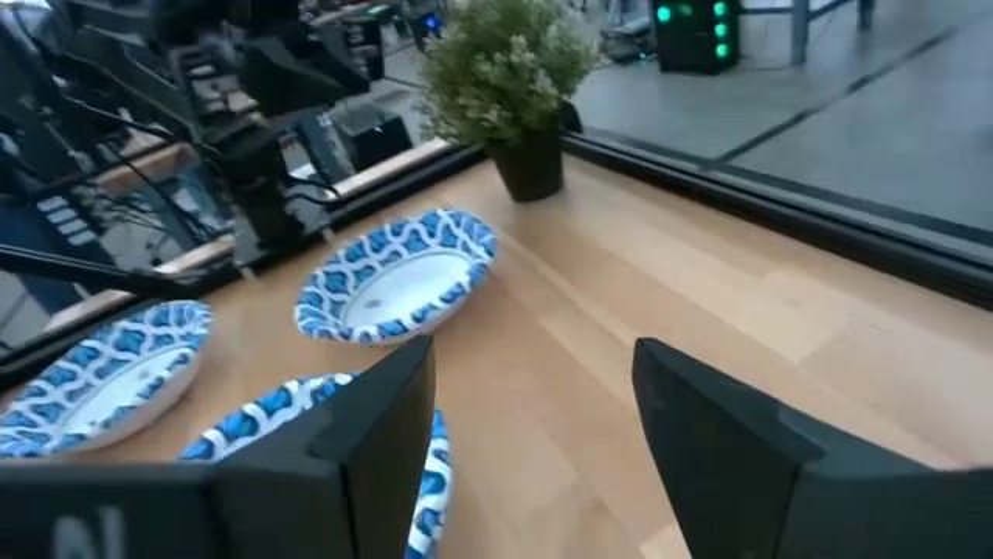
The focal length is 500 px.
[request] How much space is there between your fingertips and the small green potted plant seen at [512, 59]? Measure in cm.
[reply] I'd put it at 39.3 cm.
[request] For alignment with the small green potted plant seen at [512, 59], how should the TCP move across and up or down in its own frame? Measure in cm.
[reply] The gripper should go 0.4 cm to the right and 8.3 cm up.
